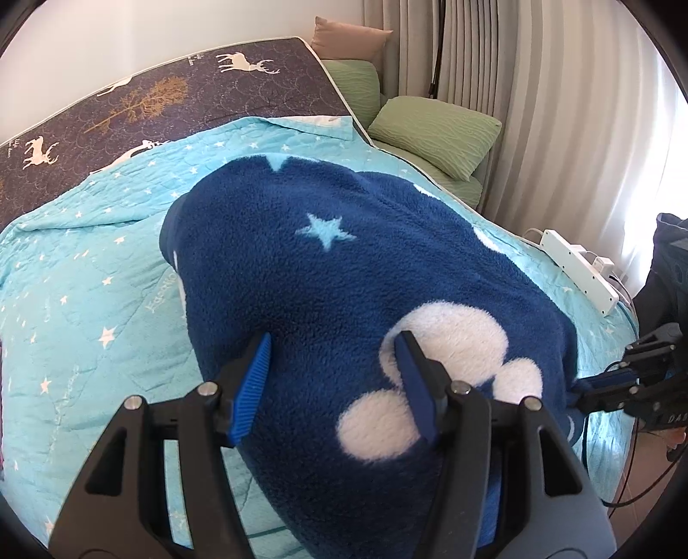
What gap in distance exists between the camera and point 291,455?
84mm

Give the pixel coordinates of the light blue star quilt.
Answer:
(86, 301)

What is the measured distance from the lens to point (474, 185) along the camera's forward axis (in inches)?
32.08

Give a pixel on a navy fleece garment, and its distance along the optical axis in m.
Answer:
[327,275], 0.121 m

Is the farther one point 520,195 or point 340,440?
point 520,195

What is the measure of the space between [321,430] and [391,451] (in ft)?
0.093

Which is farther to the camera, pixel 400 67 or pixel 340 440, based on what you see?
pixel 400 67

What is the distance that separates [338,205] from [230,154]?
65.5cm

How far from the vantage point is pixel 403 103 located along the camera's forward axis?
935mm

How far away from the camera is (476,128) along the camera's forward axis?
0.700m

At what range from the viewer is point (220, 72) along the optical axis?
731mm

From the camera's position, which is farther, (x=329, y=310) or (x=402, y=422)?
(x=329, y=310)

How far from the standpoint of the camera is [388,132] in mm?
938

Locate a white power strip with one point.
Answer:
(581, 267)

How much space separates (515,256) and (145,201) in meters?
0.821

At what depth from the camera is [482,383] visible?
93mm

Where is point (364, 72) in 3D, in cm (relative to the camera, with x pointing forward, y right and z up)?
(97.0, 14.2, 93.6)

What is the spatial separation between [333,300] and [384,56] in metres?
1.450

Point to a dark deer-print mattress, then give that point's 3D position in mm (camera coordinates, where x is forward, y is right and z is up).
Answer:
[172,90], at (665, -594, 672)

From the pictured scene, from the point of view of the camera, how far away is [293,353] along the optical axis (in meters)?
0.107

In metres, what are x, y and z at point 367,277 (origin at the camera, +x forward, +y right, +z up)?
(0.123, 0.015, -0.002)
